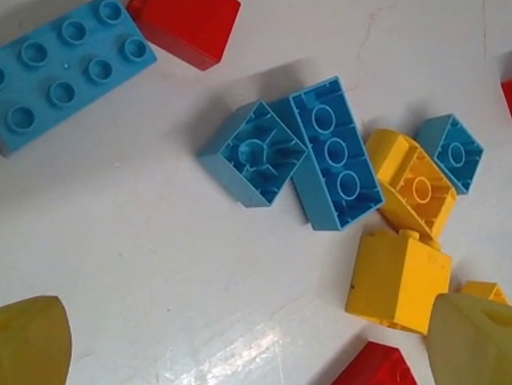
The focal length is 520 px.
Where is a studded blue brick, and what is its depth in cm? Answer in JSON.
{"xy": [51, 72], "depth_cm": 17.8}
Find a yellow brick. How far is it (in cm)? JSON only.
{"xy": [402, 274], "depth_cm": 23.2}
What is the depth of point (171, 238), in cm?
21.1
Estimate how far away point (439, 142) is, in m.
0.273
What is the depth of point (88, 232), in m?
0.195
